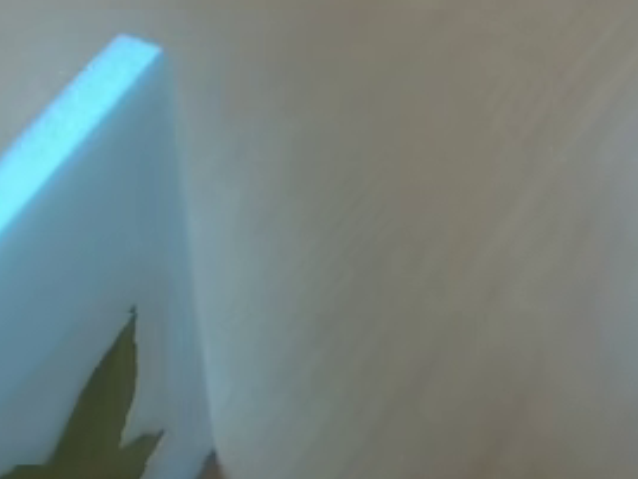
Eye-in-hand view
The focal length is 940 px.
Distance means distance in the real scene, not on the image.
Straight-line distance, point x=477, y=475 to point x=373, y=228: two inches.
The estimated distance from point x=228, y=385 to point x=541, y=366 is two inches.
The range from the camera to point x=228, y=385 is seven inches.
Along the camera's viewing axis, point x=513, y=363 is seven inches out.
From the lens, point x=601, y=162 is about eight inches away.
